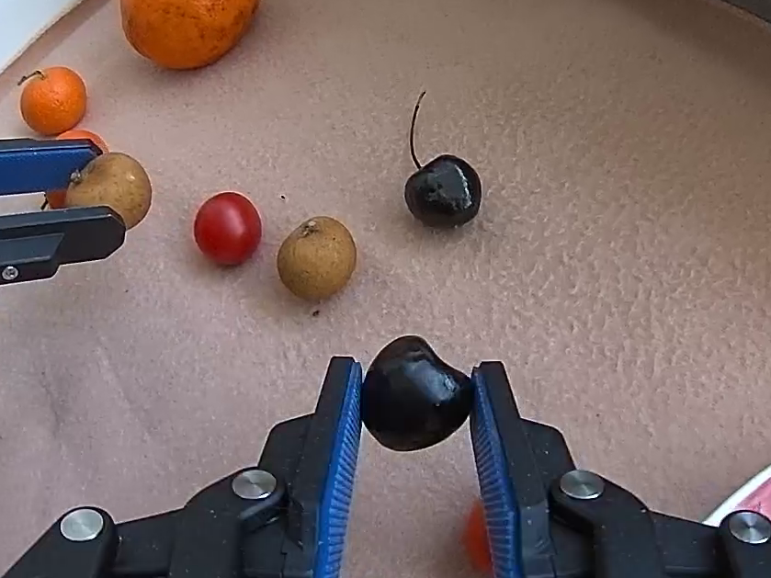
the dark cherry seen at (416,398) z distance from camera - 112 millimeters
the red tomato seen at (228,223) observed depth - 191 millimeters
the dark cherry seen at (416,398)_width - 22 millimeters
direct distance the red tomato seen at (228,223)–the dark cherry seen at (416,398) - 108 millimeters
